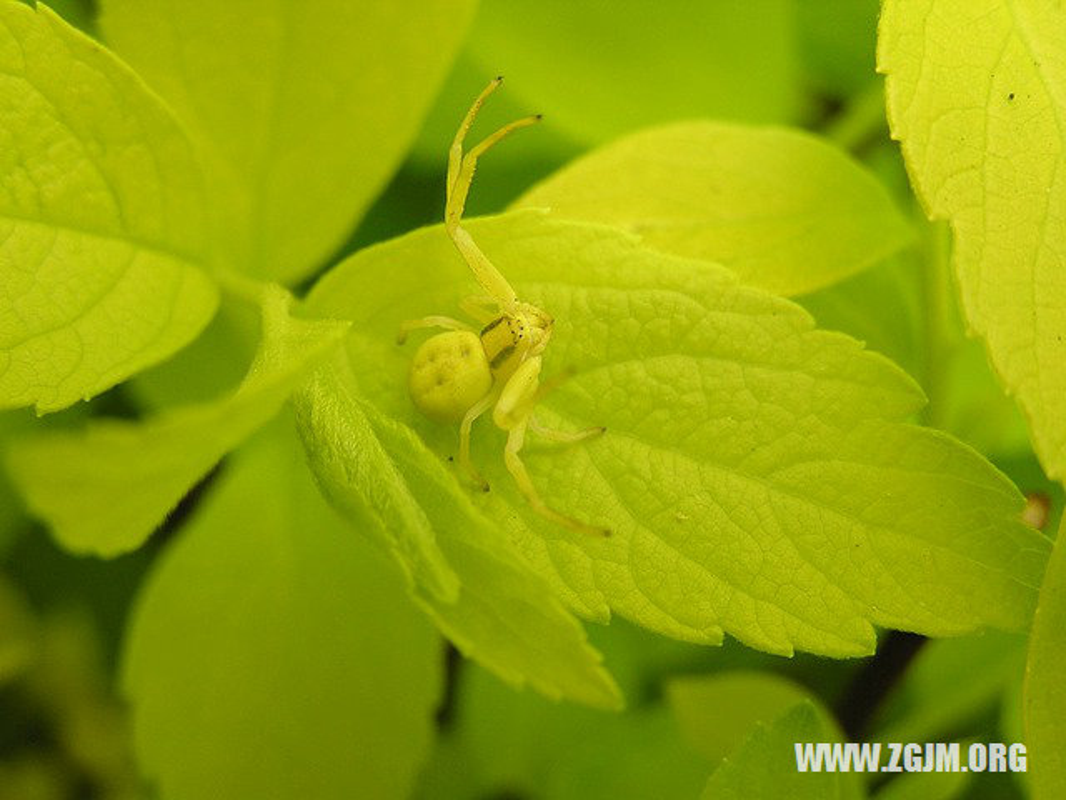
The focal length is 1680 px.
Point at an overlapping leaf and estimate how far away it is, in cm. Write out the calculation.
Position in the image: (705, 452)
Opposite edges: (330, 277), (1030, 602)
Size in the image = sqrt((1030 - 330)^2 + (602 - 277)^2) = 772 px
True size ≈ 3.8 cm
Distance = focal length * true size / size in the image = 1680 * 3.8 / 772 = 8.3 cm
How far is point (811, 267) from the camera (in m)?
0.10
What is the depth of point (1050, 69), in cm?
8.2
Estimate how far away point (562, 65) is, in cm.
11.4
